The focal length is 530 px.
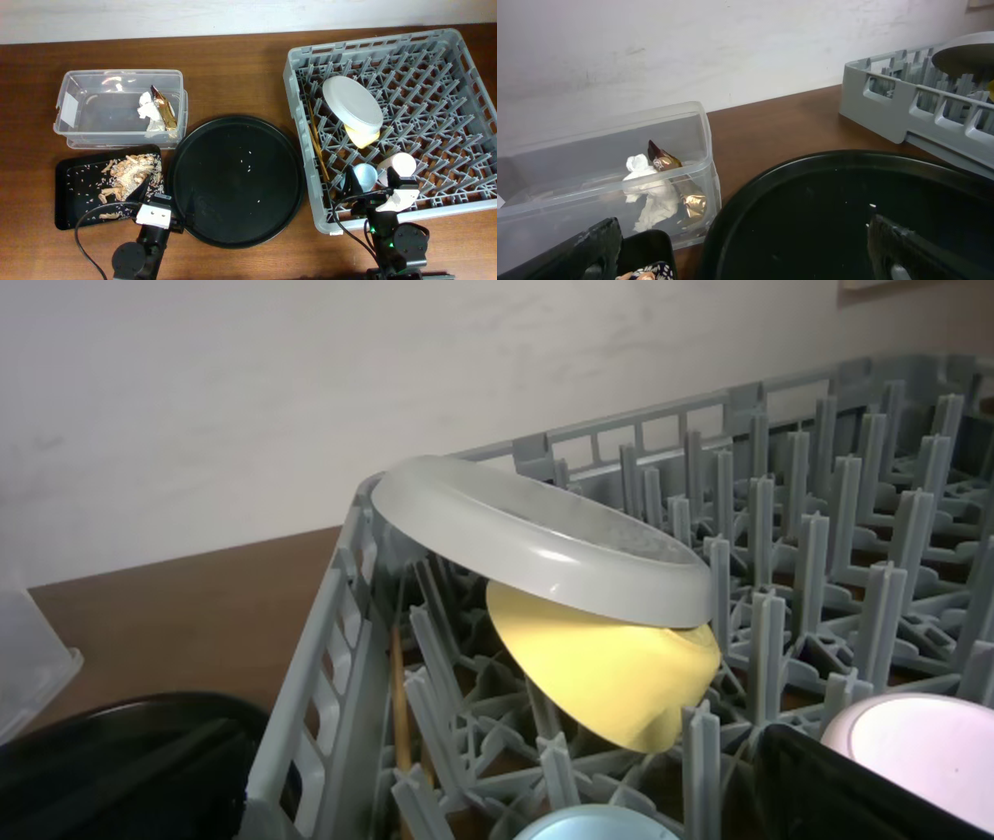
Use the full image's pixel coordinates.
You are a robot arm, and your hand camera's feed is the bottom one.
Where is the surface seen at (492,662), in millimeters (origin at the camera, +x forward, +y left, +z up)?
(338, 2, -65)

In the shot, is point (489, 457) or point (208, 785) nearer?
point (208, 785)

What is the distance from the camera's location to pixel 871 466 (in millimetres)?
401

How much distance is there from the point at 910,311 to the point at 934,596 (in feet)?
1.223

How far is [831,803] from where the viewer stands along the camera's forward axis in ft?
0.242

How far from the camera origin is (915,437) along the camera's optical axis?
17.33 inches

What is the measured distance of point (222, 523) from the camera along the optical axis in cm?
65.4

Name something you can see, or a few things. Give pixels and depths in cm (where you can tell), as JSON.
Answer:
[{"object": "blue cup", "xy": [593, 835]}, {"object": "pink cup", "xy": [944, 751], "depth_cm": 14.0}]

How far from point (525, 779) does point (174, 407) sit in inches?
22.09

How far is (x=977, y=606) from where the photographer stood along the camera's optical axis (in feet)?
0.834

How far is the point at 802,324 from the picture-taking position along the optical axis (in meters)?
0.535

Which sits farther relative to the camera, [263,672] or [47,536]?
[47,536]

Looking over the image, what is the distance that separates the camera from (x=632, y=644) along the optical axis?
0.211m

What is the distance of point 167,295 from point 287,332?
0.397 ft

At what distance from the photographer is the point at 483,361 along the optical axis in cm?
55.7

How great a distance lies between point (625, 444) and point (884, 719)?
33.9 cm

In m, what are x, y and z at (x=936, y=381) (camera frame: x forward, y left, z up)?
(0.423, -0.356, 0.146)

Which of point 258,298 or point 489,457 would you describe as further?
point 258,298
